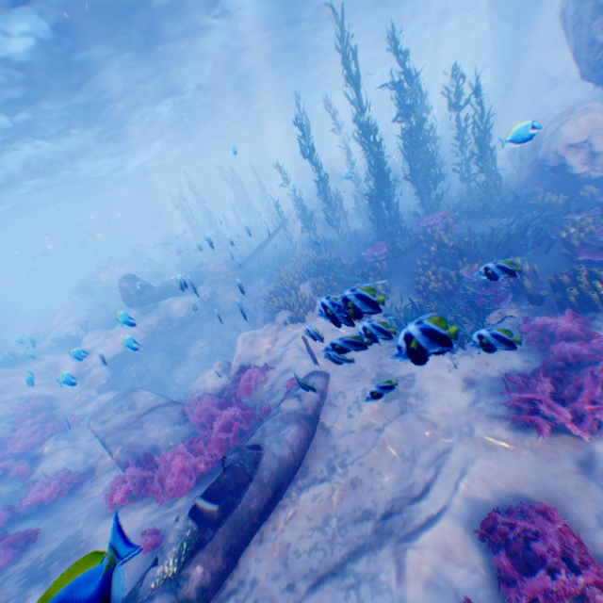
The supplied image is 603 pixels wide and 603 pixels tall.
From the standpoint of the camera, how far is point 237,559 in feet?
15.4

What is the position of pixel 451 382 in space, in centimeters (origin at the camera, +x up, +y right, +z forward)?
(-177, 327, 657)

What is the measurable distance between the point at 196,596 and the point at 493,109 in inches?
1486

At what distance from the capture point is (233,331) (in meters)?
18.4

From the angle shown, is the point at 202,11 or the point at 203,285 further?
the point at 203,285

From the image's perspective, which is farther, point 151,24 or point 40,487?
point 151,24

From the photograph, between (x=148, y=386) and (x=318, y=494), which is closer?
(x=318, y=494)

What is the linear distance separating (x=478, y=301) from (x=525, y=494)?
4.85 m

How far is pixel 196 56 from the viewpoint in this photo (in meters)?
17.4

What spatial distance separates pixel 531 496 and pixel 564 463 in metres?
0.73

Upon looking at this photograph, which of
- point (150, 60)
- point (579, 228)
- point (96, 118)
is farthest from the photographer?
point (96, 118)

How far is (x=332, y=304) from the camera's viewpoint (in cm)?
378

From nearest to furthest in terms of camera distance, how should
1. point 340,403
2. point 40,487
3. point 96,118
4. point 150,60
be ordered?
point 340,403
point 40,487
point 150,60
point 96,118

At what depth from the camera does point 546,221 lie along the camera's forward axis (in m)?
9.26

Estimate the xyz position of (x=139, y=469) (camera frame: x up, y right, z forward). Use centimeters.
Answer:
(-384, -369, 688)

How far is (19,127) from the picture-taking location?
1678 centimetres

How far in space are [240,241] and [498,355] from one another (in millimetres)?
26295

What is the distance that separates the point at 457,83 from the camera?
11.0 meters

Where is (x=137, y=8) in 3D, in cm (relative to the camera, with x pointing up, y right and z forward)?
(1147, -645, 1182)

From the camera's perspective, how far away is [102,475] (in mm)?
8516

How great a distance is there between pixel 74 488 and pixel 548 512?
1185cm

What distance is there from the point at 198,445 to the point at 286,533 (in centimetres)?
306

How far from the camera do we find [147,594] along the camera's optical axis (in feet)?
12.8
